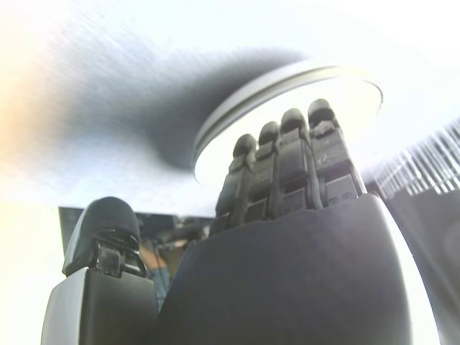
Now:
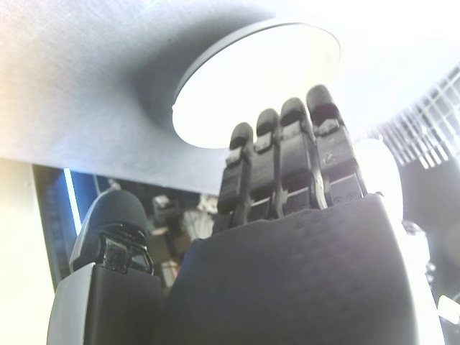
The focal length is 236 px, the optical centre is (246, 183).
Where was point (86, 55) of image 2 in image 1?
[96, 109]
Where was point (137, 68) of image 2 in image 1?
[151, 117]
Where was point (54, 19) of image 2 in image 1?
[58, 78]
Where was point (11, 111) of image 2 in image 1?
[22, 164]
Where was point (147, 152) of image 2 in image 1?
[164, 188]
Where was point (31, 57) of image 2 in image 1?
[37, 115]
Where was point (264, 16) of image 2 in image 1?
[289, 56]
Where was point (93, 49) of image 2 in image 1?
[102, 103]
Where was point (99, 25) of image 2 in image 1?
[108, 80]
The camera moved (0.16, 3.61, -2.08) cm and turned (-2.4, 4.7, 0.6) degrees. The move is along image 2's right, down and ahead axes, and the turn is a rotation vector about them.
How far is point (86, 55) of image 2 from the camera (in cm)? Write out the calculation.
In image 1: (96, 109)
Lens distortion: small
Corrected for the turn = (96, 109) rotated by (2.4, -4.7, -0.6) degrees = (64, 95)
Shift in y = 95 - 55 = 40 px
Pixels from centre = 95 - 183 = -88 px
Depth = (focal length × move down - pixels from centre × move ahead) / shift = (236 × 3.61 - (-88) × (-2.08)) / 40 = (851.96 - 183.04) / 40 = 668.92 / 40 = 16.7 cm
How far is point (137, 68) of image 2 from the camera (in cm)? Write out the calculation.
In image 1: (151, 117)
Lens distortion: small
Corrected for the turn = (151, 117) rotated by (2.4, -4.7, -0.6) degrees = (125, 105)
Shift in y = 105 - 68 = 37 px
Pixels from centre = 105 - 183 = -78 px
Depth = (focal length × move down - pixels from centre × move ahead) / shift = (236 × 3.61 - (-78) × (-2.08)) / 37 = (851.96 - 162.24) / 37 = 689.72 / 37 = 18.6 cm
